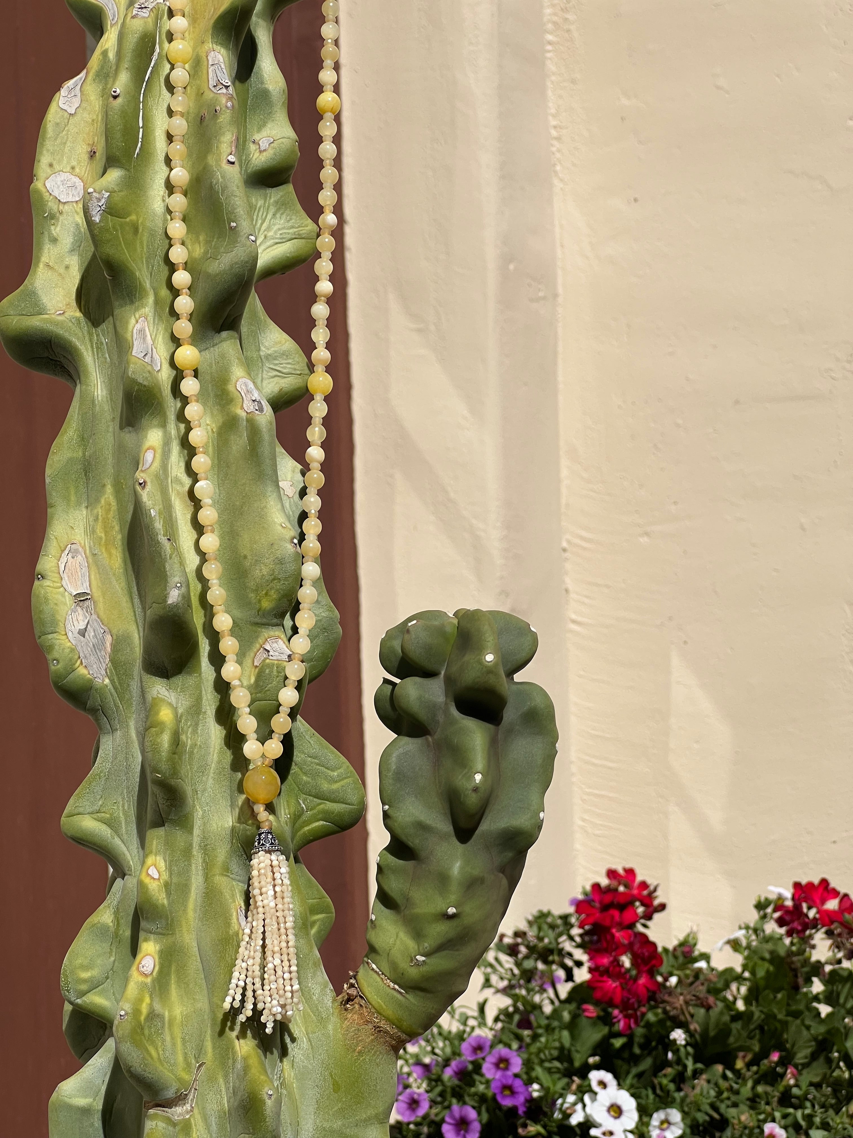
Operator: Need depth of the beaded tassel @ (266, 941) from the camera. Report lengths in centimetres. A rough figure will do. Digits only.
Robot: 76
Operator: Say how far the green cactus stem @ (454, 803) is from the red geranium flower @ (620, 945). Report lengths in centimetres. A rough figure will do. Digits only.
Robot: 48
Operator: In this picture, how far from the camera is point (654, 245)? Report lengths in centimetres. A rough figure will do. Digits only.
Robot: 155
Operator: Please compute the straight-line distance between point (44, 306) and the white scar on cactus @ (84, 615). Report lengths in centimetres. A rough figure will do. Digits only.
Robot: 12
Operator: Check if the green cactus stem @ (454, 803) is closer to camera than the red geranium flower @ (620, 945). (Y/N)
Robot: Y
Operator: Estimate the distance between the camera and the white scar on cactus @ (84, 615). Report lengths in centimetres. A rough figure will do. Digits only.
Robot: 79
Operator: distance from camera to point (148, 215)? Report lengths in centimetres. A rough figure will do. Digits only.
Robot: 79
